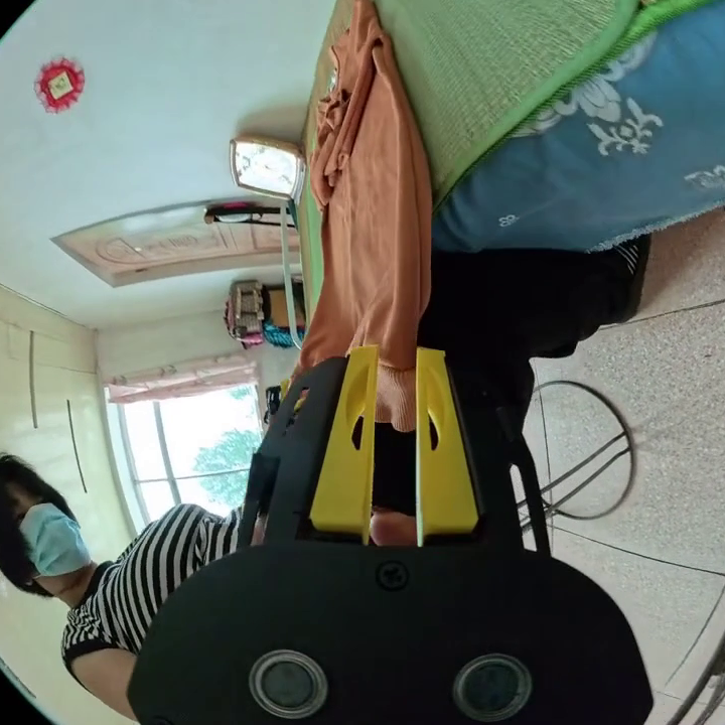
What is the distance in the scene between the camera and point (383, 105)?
0.33 metres

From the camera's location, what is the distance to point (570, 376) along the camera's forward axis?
674 mm

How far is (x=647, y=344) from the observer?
0.44 m

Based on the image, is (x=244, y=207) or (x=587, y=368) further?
(x=244, y=207)

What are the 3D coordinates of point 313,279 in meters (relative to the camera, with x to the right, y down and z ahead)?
(-0.208, -0.343, 1.144)

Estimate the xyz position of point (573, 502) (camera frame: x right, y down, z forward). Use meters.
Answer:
(0.673, 0.468, 0.688)

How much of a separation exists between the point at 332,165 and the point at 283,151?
31.81 inches

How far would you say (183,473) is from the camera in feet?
10.80

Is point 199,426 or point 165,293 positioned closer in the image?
point 165,293

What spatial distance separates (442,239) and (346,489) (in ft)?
1.03

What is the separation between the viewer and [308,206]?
3.702ft

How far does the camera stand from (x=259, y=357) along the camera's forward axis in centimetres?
345.1

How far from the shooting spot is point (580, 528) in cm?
65.6

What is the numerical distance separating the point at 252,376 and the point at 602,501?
3.48 m

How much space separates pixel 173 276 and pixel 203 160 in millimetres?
1477

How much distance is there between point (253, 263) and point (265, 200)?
1.03 m

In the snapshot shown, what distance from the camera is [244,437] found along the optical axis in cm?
354.3

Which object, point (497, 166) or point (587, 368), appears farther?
point (587, 368)

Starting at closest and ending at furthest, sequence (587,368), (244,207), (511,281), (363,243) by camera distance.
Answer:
1. (511,281)
2. (363,243)
3. (587,368)
4. (244,207)

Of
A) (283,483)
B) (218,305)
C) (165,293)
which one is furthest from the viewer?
(218,305)

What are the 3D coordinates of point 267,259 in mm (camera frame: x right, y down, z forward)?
(-914, -959, 2504)

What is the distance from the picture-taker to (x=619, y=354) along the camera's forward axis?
515mm

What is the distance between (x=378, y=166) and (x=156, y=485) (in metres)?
4.47
